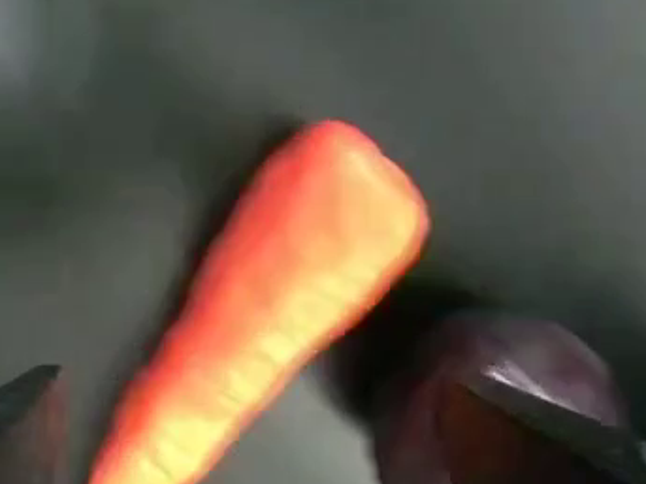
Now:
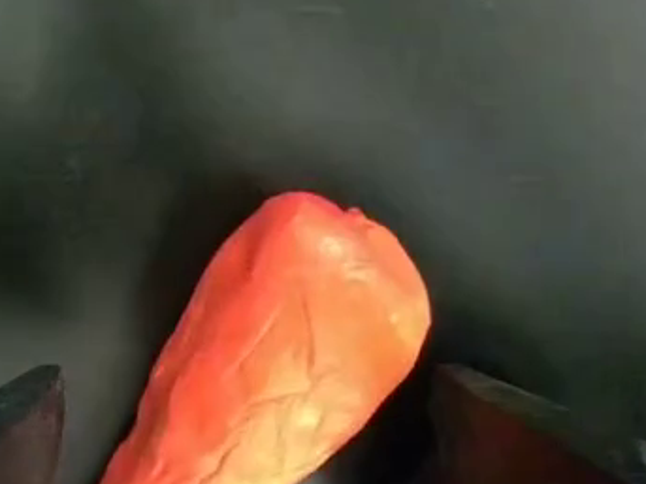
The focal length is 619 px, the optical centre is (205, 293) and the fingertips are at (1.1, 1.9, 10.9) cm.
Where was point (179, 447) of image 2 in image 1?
[234, 306]
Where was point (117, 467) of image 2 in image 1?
[174, 334]
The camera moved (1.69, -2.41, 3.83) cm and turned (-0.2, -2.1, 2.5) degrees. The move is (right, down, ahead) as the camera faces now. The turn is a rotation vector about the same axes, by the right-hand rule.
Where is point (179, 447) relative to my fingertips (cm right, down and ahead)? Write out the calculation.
Match in image 1: (234, 306)
Lens distortion: small
Corrected for the turn = (234, 306) rotated by (0.2, 2.1, -2.5) degrees = (257, 302)
Shift in y = 302 - 447 = -145 px
Pixels from centre = 302 - 293 = 9 px
Depth = (focal length * move down - pixels from centre * move ahead) / shift = (619 * (-2.41) - 9 * 3.83) / (-145) = (-1491.79 - 34.47) / (-145) = -1526.26 / (-145) = 10.5 cm
Right of the camera = (x - centre x) * depth / focal length = (179 - 205) * 10.5 / 619 = -0.4 cm
Down from the camera = (y - centre y) * depth / focal length = (447 - 293) * 10.5 / 619 = 2.6 cm
From the fingertips = (right, down, depth) - fingertips = (-0.4, 2.6, 10.5) - (1.1, 1.9, 10.9) = (-1.5, 0.7, -0.4) cm
Between the fingers? yes
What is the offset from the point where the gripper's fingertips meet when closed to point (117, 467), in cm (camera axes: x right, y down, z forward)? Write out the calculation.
Match in image 1: (174, 334)
Lens distortion: small
Corrected for the turn = (174, 334) rotated by (0.2, 2.1, -2.5) degrees = (198, 333)
Shift in y = 333 - 467 = -134 px
Pixels from centre = 333 - 293 = 40 px
Depth = (focal length * move down - pixels from centre * move ahead) / shift = (619 * (-2.41) - 40 * 3.83) / (-134) = (-1491.79 - 153.2) / (-134) = -1644.99 / (-134) = 12.3 cm
Right of the camera = (x - centre x) * depth / focal length = (117 - 205) * 12.3 / 619 = -1.7 cm
Down from the camera = (y - centre y) * depth / focal length = (467 - 293) * 12.3 / 619 = 3.5 cm
From the fingertips = (right, down, depth) - fingertips = (-1.7, 3.5, 12.3) - (1.1, 1.9, 10.9) = (-2.8, 1.6, 1.4) cm
Between the fingers? no
